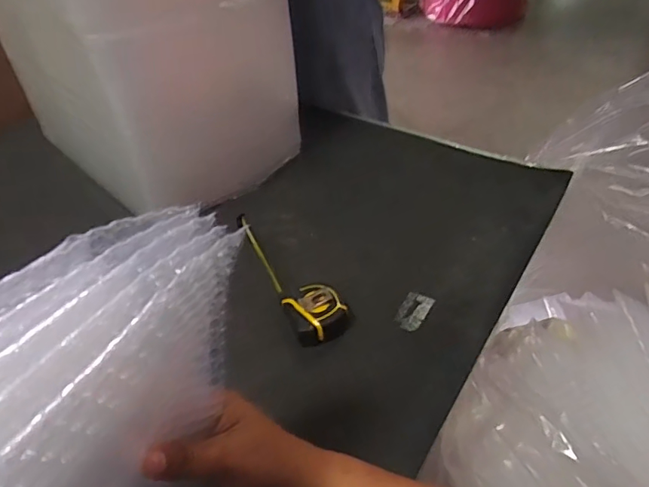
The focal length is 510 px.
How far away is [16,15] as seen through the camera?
576mm

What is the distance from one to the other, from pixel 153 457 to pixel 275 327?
211 millimetres

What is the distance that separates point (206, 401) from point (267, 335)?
7.13 inches

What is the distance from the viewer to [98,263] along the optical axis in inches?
8.32

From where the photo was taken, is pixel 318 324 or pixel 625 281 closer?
pixel 318 324

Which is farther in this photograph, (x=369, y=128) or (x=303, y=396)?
(x=369, y=128)

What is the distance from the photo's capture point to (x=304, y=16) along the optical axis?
80.1 centimetres

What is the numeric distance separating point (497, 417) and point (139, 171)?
1.480 feet

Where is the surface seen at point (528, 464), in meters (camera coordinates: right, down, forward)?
(0.180, 0.194, 0.441)

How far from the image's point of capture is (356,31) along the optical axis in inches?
31.93

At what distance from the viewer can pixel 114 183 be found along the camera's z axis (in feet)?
2.12

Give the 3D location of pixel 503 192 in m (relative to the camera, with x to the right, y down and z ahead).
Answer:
(0.210, -0.060, 0.591)

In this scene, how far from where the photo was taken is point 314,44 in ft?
2.70

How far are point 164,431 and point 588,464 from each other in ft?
1.20

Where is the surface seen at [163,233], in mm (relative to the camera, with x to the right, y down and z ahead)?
(-75, -5, 237)

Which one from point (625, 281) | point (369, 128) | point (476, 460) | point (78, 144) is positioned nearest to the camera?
point (476, 460)

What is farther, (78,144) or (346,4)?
(346,4)

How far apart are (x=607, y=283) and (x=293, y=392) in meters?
1.12

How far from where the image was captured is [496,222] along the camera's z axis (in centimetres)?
57.7

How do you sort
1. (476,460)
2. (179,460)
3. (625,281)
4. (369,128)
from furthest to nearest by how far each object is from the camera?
(625,281)
(369,128)
(476,460)
(179,460)

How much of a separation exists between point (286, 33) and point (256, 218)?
234 millimetres

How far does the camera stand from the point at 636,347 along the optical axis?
583 mm

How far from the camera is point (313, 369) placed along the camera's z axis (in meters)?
0.47
